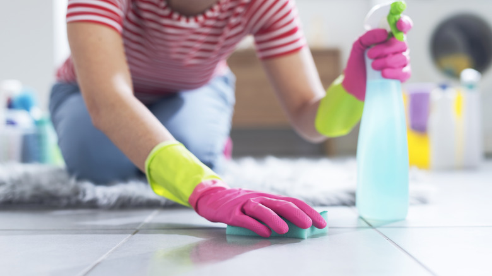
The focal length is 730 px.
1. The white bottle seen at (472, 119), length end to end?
0.27 meters
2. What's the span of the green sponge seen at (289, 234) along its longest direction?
0.13 meters
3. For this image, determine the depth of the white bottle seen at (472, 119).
2.01 meters
